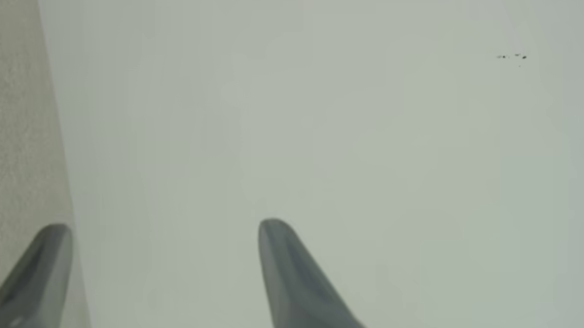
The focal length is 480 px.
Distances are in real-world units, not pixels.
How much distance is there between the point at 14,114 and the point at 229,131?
14.88 inches

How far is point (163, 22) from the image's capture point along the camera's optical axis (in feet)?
1.83

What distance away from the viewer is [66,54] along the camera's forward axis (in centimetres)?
55.3

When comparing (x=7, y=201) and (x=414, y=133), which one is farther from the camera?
(x=414, y=133)

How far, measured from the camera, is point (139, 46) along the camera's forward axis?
566 mm

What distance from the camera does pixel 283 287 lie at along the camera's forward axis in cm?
8.9

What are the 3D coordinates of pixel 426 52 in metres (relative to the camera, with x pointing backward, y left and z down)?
(-0.633, -0.158, -0.134)

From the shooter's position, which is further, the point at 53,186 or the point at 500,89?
the point at 500,89

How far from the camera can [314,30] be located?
597mm

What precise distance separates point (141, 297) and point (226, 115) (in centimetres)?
35.9

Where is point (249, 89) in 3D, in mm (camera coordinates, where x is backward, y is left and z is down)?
(-617, 55, -96)

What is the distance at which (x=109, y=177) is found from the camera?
25.38 inches

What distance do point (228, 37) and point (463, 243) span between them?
485mm

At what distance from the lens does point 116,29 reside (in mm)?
552

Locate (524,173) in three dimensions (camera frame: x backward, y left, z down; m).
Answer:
(-0.745, -0.318, 0.016)

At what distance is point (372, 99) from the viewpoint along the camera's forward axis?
65.3 cm

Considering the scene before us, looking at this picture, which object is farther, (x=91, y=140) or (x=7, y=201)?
(x=91, y=140)

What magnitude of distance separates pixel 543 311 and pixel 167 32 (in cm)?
78.1

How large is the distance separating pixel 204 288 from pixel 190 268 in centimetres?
5.1

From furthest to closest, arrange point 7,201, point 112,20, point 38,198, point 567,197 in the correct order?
point 567,197
point 112,20
point 38,198
point 7,201

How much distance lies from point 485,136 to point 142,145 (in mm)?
460

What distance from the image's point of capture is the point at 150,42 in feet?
1.86

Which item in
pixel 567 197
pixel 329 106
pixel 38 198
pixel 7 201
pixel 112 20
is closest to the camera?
pixel 7 201
